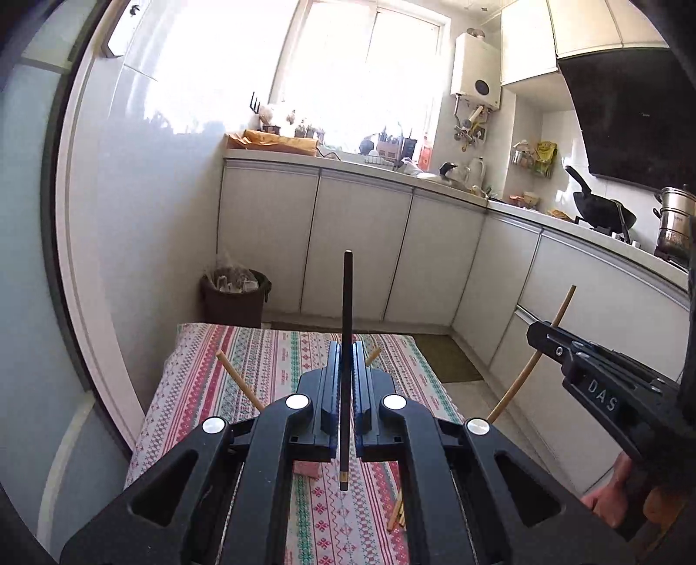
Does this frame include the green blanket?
Nope
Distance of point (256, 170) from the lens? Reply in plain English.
From the lens, point (256, 170) is about 37.9in away.
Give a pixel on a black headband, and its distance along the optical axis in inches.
This image doesn't seem to have a black headband in it.
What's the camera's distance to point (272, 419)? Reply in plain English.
The depth of point (272, 419) is 2.8in.
